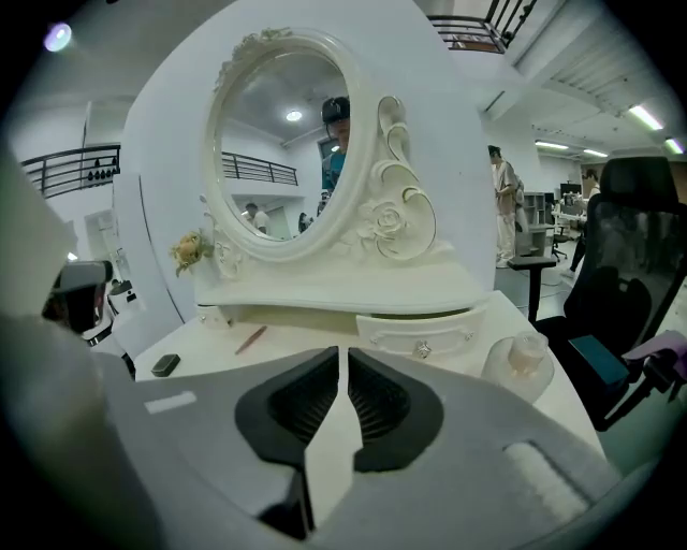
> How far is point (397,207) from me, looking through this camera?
Approx. 0.271 metres
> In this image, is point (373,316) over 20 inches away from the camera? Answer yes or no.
No
